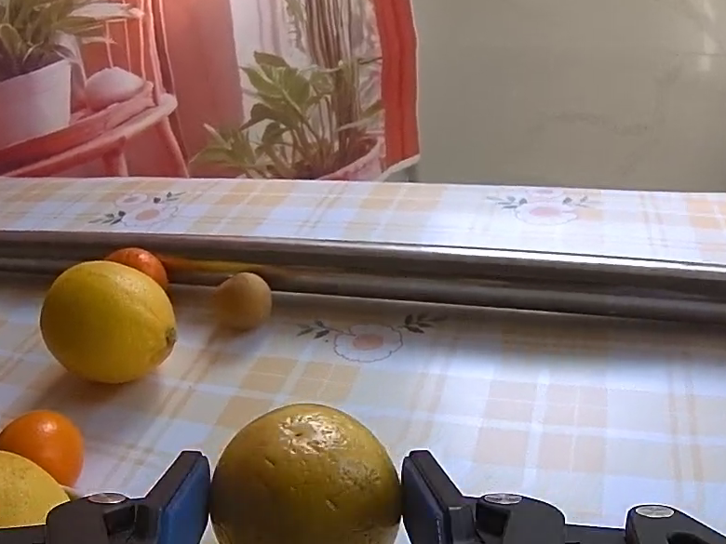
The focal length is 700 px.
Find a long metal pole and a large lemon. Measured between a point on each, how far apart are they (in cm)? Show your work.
Long metal pole: at (707, 295), depth: about 27.2 cm
Large lemon: at (107, 324), depth: about 28.5 cm
Gap across the image: about 26.2 cm
Depth gap = 28.5 - 27.2 = 1.3 cm
Distance = sqrt(gap across the image^2 + depth gap^2) = sqrt(26.2^2 + 1.3^2) = 26.2 cm
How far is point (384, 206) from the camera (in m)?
0.44
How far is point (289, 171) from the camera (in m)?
1.09
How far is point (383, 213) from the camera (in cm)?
43.0
